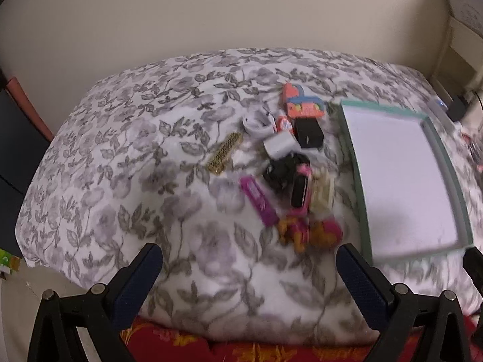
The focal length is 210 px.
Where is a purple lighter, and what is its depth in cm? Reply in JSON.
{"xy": [249, 186], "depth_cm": 29.0}
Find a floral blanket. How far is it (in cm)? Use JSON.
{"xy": [123, 178], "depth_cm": 33.5}
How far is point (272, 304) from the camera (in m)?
0.22
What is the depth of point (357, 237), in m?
0.25
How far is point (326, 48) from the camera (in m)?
0.50
